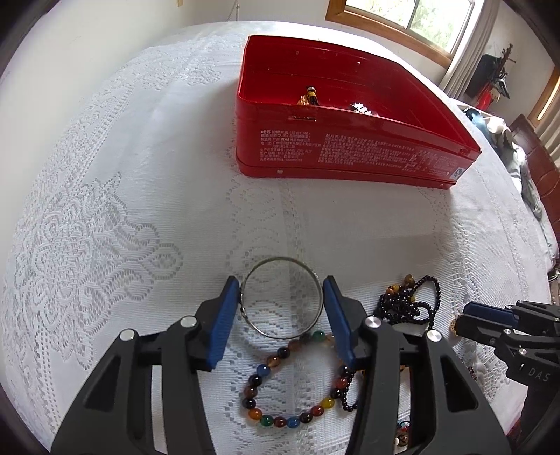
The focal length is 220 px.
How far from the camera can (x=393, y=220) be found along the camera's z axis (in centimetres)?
16.4

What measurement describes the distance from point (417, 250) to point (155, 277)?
0.200 meters

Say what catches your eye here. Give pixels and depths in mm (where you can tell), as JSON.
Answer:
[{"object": "tin", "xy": [350, 147], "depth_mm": 144}, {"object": "bead bracelet", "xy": [298, 382]}, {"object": "bangle", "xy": [282, 298]}]

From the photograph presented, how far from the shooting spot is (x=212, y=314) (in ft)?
0.270

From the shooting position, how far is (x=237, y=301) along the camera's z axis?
113mm

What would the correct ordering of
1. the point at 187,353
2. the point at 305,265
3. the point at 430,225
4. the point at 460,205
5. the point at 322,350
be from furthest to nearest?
the point at 460,205 → the point at 430,225 → the point at 305,265 → the point at 322,350 → the point at 187,353

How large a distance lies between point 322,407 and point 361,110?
0.297 metres

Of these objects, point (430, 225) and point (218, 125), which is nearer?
point (430, 225)

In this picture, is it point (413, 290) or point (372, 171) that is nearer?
point (413, 290)

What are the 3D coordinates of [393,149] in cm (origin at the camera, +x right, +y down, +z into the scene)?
(8.9, -6.4, 14.5)

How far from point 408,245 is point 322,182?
0.292 feet

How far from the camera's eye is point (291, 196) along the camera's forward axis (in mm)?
163

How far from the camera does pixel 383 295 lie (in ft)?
0.425

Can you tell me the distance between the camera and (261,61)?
242 millimetres

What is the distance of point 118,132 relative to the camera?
187 millimetres

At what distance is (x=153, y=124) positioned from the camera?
19.3 cm

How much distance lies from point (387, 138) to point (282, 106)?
0.081 metres

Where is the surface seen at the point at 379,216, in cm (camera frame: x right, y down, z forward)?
(8.1, -1.2, 16.4)
